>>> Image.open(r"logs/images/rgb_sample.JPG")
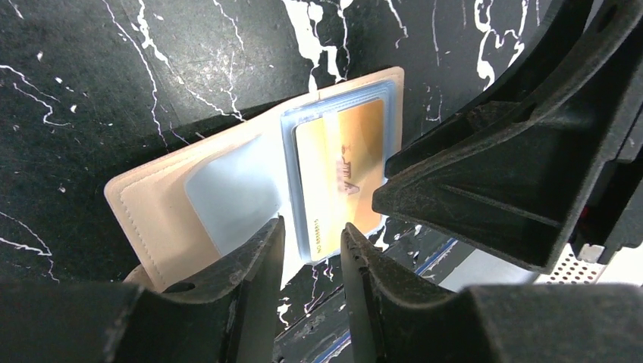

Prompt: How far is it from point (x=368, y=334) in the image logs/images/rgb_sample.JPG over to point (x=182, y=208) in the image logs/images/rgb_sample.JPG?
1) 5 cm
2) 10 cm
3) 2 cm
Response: 2) 10 cm

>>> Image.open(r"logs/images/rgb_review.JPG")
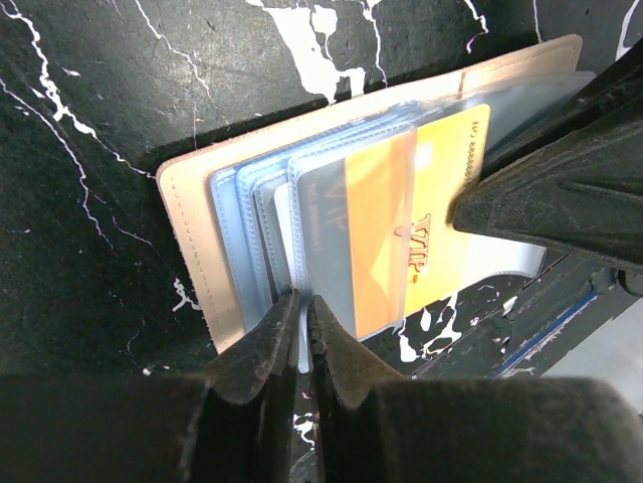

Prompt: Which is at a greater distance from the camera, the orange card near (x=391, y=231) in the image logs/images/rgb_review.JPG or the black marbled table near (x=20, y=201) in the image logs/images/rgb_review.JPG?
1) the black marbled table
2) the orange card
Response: 2) the orange card

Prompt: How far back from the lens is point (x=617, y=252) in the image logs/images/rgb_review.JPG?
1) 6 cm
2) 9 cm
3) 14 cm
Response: 3) 14 cm

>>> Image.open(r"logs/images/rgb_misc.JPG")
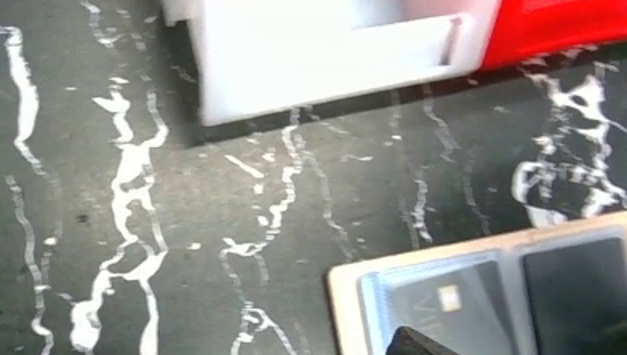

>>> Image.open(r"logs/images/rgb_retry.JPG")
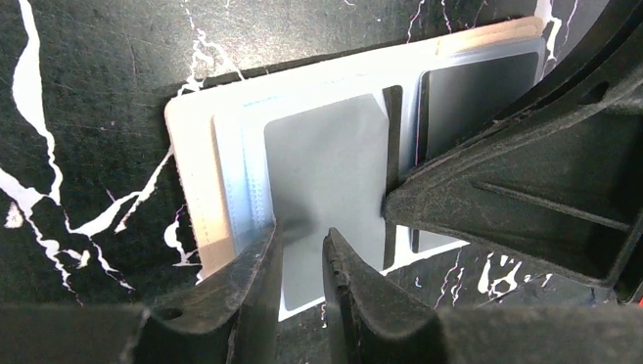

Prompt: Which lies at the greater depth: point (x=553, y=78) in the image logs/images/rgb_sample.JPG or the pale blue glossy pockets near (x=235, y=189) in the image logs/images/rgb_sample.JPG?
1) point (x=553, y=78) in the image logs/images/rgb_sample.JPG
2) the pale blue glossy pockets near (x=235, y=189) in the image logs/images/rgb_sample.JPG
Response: 2) the pale blue glossy pockets near (x=235, y=189) in the image logs/images/rgb_sample.JPG

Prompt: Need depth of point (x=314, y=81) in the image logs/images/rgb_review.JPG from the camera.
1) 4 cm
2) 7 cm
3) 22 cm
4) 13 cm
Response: 4) 13 cm

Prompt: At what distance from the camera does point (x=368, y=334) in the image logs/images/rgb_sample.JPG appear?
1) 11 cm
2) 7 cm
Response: 2) 7 cm

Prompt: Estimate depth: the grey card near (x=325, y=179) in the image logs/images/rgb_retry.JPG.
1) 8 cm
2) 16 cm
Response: 2) 16 cm

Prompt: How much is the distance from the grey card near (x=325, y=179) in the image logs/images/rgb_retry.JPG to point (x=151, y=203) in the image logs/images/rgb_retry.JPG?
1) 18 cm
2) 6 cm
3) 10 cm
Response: 2) 6 cm

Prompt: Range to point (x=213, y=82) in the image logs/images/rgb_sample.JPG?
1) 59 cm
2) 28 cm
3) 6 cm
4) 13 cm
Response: 4) 13 cm

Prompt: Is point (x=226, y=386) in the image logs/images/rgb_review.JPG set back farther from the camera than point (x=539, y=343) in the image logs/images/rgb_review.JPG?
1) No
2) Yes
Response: 1) No

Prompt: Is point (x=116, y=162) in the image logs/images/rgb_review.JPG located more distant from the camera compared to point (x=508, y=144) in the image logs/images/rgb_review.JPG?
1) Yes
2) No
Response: 2) No

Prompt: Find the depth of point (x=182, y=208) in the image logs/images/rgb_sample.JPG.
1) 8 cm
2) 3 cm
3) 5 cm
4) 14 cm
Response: 4) 14 cm

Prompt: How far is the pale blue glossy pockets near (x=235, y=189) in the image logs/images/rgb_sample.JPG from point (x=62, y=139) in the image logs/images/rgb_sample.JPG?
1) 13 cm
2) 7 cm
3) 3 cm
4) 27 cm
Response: 2) 7 cm

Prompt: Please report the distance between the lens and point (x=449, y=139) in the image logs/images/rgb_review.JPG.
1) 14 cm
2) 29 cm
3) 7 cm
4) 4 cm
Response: 1) 14 cm

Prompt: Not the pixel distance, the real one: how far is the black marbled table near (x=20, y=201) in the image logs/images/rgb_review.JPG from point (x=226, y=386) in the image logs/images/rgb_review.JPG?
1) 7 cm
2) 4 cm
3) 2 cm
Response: 1) 7 cm

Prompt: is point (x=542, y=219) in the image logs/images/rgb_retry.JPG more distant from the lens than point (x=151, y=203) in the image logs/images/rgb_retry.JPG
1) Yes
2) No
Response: 1) Yes

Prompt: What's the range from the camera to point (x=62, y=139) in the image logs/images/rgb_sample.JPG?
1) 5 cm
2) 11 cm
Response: 2) 11 cm

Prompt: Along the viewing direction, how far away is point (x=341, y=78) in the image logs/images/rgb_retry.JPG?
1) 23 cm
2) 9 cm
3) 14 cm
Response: 3) 14 cm

